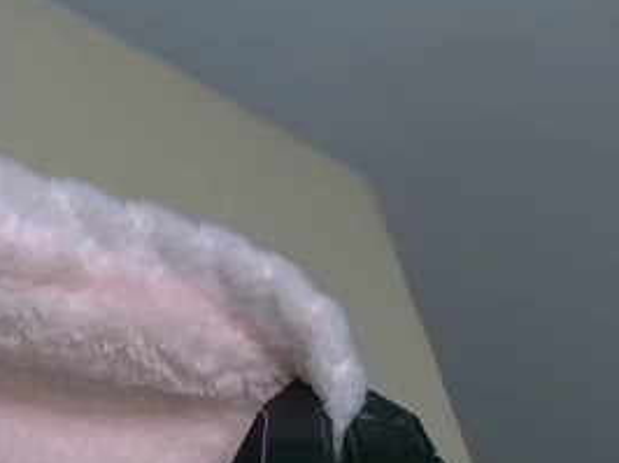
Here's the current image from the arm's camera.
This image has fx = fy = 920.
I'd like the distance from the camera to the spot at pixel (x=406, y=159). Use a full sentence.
From the viewpoint of this photo, the spot at pixel (x=406, y=159) is 1069 mm away.
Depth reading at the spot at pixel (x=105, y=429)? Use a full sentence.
The z-distance from the camera to the spot at pixel (x=105, y=429) is 136 mm.
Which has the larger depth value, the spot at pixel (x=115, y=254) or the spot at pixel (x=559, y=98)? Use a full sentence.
Between the spot at pixel (x=115, y=254) and the spot at pixel (x=559, y=98), the object deeper in the scene is the spot at pixel (x=559, y=98).
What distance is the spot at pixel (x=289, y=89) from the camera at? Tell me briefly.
The spot at pixel (x=289, y=89) sits 986 mm from the camera.
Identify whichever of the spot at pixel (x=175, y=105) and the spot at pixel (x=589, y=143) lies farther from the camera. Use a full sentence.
Depth comparison of the spot at pixel (x=175, y=105) and the spot at pixel (x=589, y=143): the farther is the spot at pixel (x=589, y=143).
